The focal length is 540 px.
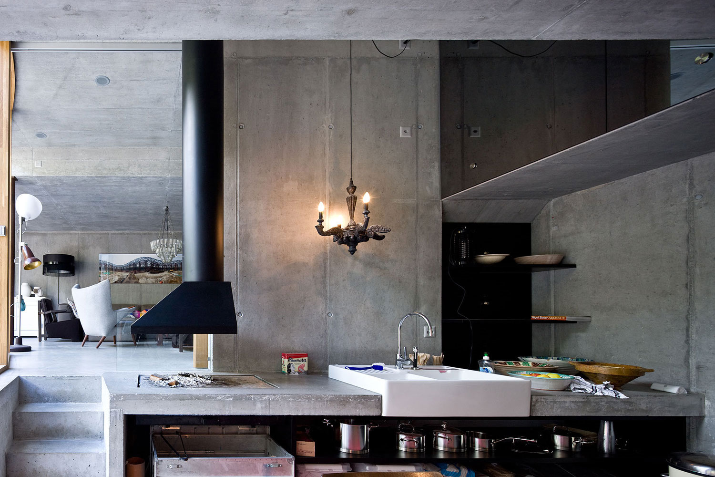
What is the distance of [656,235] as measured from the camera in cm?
389

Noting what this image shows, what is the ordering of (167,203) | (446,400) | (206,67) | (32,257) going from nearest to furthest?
(446,400) < (206,67) < (32,257) < (167,203)

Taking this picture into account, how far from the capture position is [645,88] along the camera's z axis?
538 cm

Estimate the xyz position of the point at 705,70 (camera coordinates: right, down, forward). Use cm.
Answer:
(174, -84, 272)

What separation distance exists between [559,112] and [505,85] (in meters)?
0.60

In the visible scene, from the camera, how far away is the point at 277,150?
4.88 meters

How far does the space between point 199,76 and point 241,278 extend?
1.71m

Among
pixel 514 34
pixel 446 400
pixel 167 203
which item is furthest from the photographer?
pixel 167 203

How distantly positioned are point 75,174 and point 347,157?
647 centimetres

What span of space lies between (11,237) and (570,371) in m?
5.30

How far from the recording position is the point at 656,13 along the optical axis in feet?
6.88

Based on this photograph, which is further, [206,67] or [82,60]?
[82,60]

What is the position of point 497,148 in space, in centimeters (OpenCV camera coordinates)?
(139, -90, 540)

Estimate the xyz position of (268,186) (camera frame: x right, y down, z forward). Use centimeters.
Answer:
(-79, -46, 484)

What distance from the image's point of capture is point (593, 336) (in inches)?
177

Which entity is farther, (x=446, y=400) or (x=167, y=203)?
(x=167, y=203)

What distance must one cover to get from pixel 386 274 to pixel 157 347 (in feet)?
7.10

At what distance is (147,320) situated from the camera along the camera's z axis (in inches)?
156

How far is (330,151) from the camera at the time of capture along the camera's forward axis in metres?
4.93

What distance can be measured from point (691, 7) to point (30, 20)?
2.50 m

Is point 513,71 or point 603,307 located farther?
point 513,71

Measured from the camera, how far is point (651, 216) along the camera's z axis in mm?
3936

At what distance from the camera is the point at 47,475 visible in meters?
4.14
